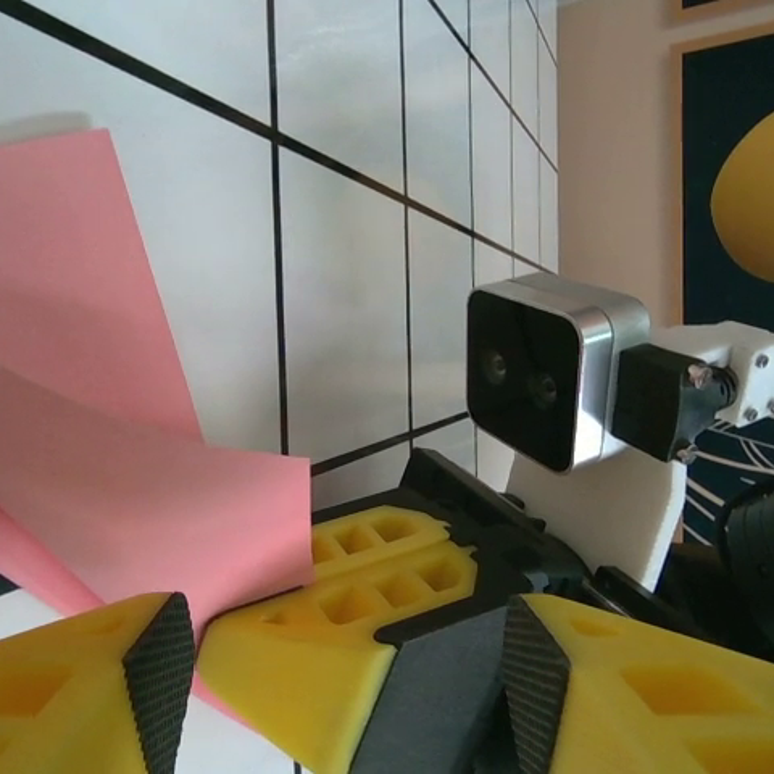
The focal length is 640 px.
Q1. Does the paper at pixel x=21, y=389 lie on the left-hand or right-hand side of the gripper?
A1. Left

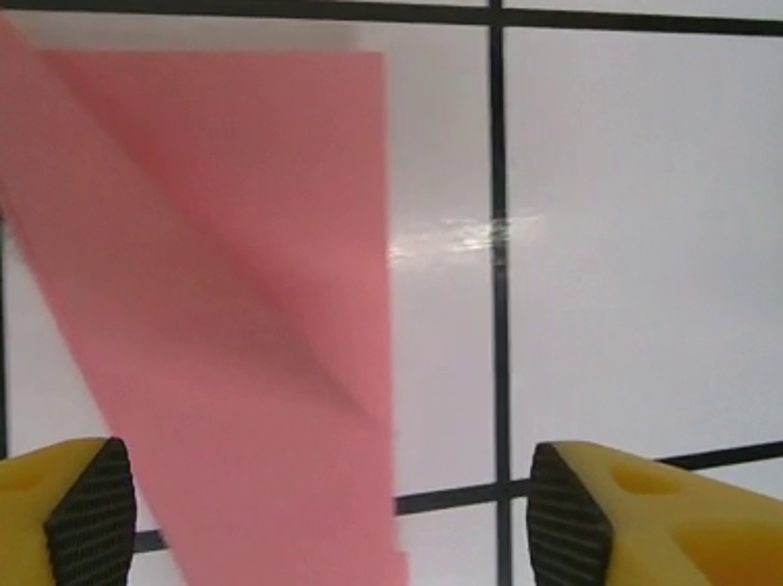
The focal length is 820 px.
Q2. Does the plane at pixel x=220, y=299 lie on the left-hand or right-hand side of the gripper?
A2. Left

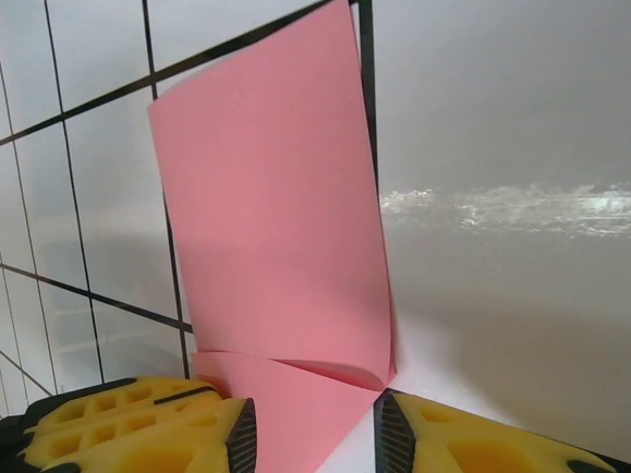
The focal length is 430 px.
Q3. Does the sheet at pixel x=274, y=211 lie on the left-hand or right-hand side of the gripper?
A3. Left

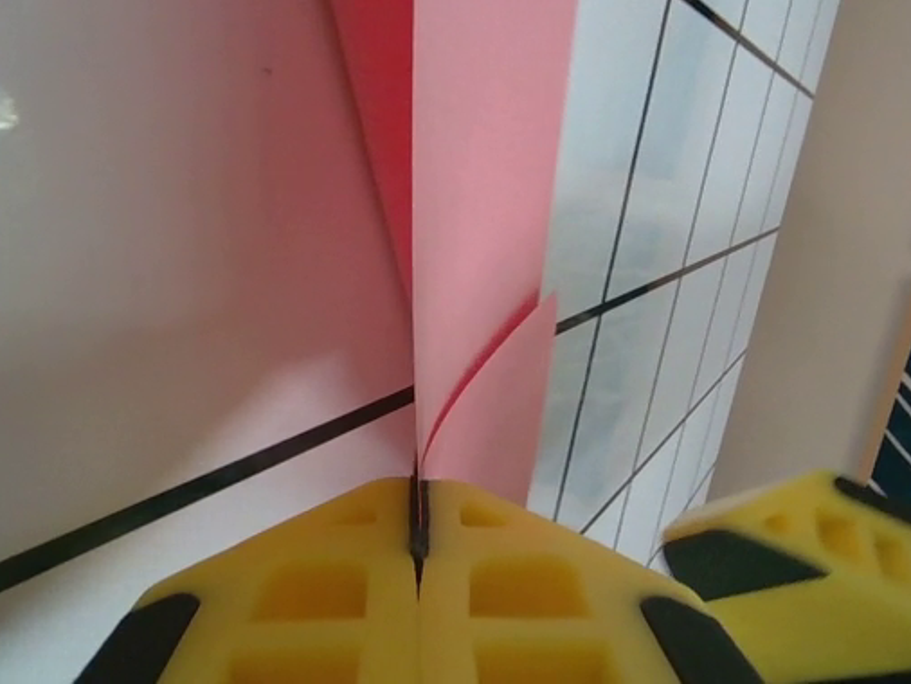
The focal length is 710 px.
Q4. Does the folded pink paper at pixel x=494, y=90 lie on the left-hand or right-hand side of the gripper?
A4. Right

